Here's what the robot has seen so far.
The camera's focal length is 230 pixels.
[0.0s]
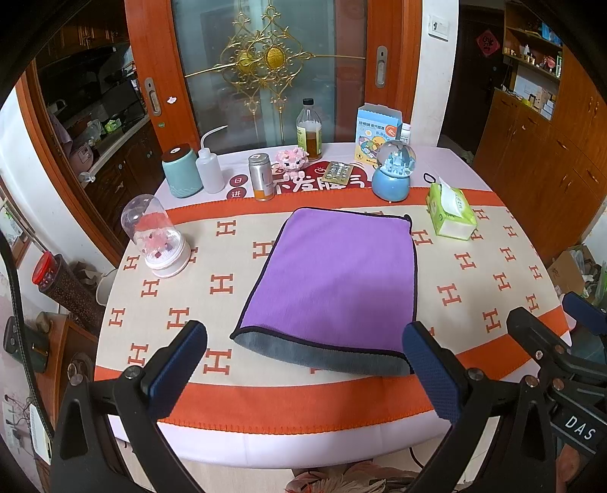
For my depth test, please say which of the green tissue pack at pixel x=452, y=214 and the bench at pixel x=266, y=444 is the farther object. The green tissue pack is more distant.
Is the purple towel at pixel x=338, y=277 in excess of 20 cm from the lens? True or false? true
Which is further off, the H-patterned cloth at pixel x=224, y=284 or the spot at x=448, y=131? My answer is the spot at x=448, y=131.
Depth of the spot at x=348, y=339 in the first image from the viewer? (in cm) Roughly 34.8 cm from the viewpoint.
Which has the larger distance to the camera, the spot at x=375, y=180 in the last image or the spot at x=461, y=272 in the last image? The spot at x=375, y=180 in the last image, I'd say.
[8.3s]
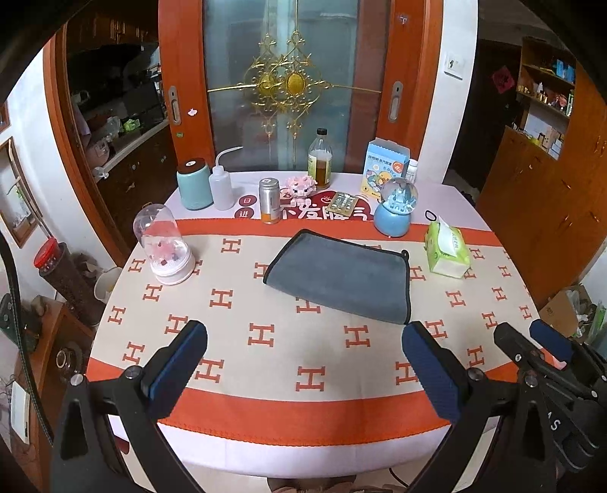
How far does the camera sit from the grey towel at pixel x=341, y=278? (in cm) Roughly 48.1 cm from the viewpoint.
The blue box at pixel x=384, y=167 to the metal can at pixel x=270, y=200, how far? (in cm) Somewhere around 35.7 cm.
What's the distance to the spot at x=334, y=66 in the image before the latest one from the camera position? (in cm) The camera is 58.3 cm from the spot at x=334, y=66 in the image before the latest one.
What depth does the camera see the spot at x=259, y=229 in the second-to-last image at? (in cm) 51.0 cm, roughly.
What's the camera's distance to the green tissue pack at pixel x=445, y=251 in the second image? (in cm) 47.0 cm or so.
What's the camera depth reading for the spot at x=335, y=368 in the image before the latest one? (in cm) The spot at x=335, y=368 in the image before the latest one sits about 31.6 cm away.
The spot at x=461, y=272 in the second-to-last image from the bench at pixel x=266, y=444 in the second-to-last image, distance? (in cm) roughly 48.6 cm
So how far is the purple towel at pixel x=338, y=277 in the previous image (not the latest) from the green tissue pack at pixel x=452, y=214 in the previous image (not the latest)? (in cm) About 29.6 cm apart.
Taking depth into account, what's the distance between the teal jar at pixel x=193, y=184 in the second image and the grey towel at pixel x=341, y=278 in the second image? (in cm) Best guess: 47.6 cm.
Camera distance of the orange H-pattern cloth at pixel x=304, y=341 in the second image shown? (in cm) Around 39.3 cm.
